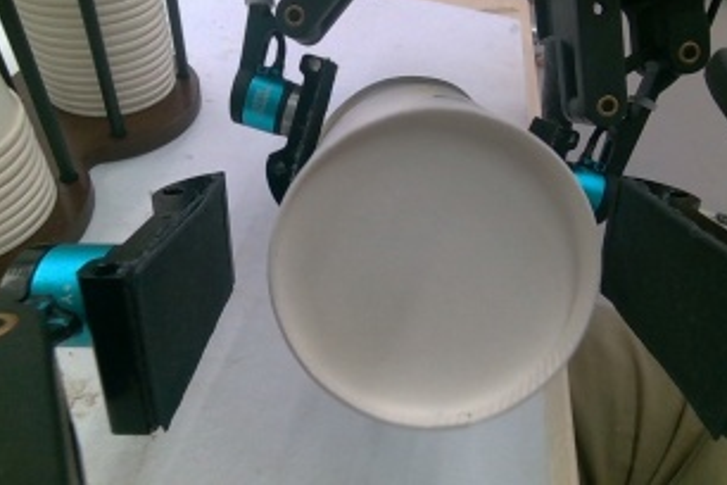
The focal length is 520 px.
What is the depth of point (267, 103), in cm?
13.4
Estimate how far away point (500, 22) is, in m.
0.46
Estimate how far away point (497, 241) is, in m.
0.07
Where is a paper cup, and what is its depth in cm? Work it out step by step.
Position in the image: (435, 262)
Opposite edges: (295, 181), (571, 350)
Span in the image = √((571 − 295)² + (350 − 181)²) = 324 px
Physical span ≈ 4.6 cm
Depth = focal length × physical span / span in the image = 520 × 4.6 / 324 = 7.4 cm
